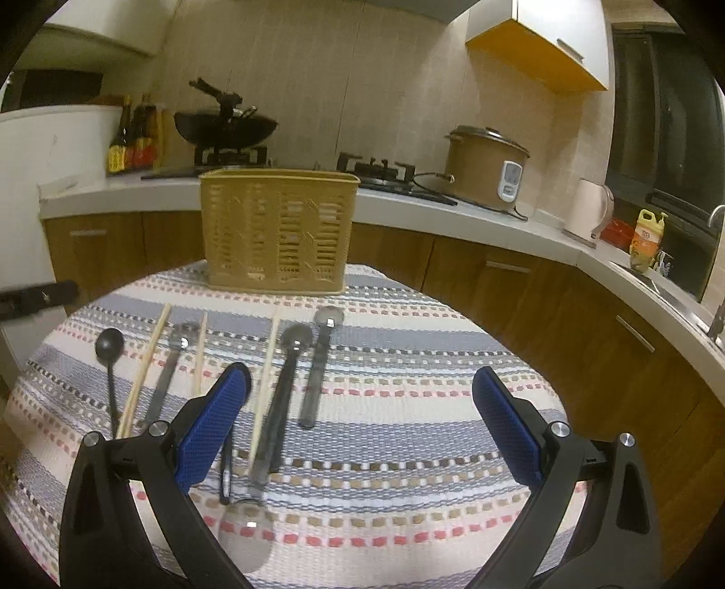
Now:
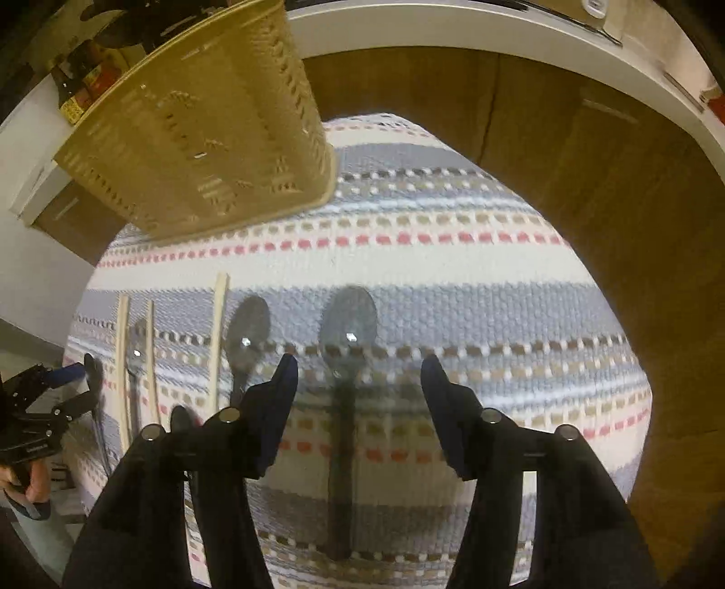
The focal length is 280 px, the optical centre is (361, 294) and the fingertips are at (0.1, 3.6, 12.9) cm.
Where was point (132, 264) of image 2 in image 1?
[181, 292]
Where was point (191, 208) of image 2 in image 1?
[263, 269]
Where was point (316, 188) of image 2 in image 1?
[338, 285]
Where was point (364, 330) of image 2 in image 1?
[369, 342]
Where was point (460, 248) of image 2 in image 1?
[413, 317]
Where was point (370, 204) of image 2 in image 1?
[365, 298]
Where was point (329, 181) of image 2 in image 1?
[343, 286]
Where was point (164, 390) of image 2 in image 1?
[212, 362]
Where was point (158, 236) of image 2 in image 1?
[215, 283]
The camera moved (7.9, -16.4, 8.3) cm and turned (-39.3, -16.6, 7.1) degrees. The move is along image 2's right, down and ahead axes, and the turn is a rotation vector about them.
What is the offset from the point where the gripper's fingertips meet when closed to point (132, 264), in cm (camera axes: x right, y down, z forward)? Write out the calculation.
Match in image 1: (181, 292)
Lens distortion: too large to triangulate
Depth by eye ≈ 21.2 cm
Right of the camera ≈ -23.2 cm
Down from the camera ≈ -3.1 cm
From the fingertips = (right, down, depth) - fingertips = (-23.2, -3.1, 21.2) - (0.1, 3.6, 12.9) = (-23.3, -6.7, 8.3) cm
Would the fingertips close on that exact spot? no
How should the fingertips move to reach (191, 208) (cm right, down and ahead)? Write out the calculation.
Match in image 1: (263, 269)
Lens distortion: too large to triangulate
Depth by eye ≈ 16.9 cm
Right of the camera ≈ -12.3 cm
Down from the camera ≈ -6.3 cm
From the fingertips = (right, down, depth) - fingertips = (-12.3, -6.3, 16.9) - (0.1, 3.6, 12.9) = (-12.4, -9.9, 4.0) cm
Would the fingertips close on that exact spot? no
